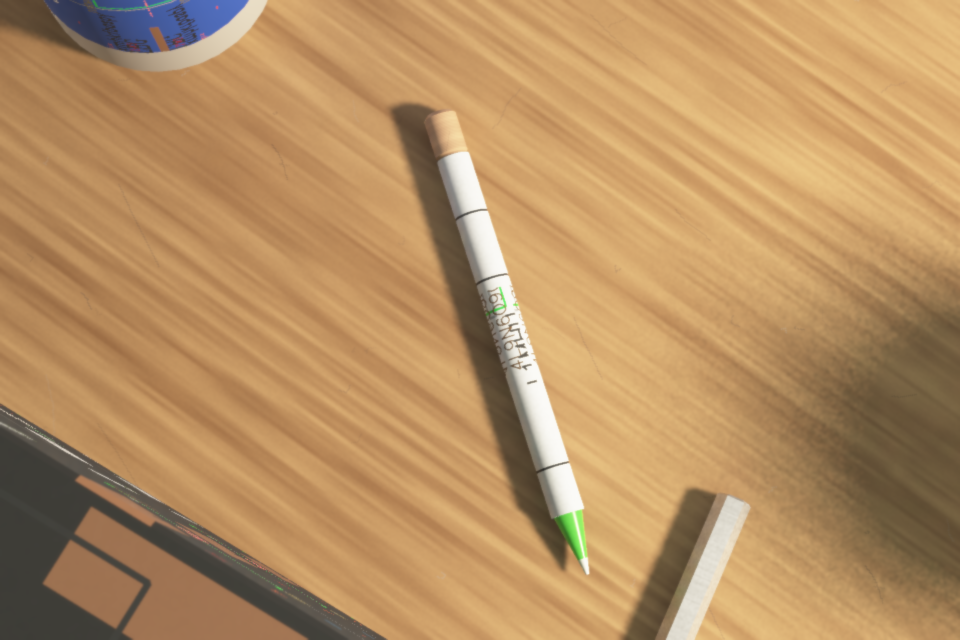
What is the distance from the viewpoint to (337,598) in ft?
1.522

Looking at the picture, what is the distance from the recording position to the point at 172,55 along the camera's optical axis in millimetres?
472

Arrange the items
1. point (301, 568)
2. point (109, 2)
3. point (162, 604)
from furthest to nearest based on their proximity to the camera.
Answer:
point (301, 568)
point (109, 2)
point (162, 604)

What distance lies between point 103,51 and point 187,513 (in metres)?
0.106

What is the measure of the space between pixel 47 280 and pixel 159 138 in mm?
41

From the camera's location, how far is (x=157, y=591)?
23.9 cm

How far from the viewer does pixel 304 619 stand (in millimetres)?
239

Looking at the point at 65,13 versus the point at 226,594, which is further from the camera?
the point at 65,13

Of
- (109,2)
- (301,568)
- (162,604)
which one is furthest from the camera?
(301,568)

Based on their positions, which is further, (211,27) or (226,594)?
(211,27)

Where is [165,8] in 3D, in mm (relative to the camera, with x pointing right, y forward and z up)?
(-66, 441, 65)

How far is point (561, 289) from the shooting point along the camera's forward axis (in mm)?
475

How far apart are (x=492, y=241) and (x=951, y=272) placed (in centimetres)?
10.4

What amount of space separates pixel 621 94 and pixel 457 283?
0.058 metres

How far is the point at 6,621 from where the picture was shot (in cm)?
23.9

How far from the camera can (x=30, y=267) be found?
47.6 cm

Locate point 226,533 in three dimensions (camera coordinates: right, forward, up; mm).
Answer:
(-56, 466, -47)

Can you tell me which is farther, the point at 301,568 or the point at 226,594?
the point at 301,568

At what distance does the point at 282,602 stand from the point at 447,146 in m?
0.245

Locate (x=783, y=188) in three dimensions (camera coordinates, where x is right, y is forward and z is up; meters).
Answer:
(0.069, 0.479, 0.030)

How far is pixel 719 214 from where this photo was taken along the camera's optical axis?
18.82 inches

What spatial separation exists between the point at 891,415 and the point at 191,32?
177 mm

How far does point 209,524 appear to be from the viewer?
46.6 centimetres
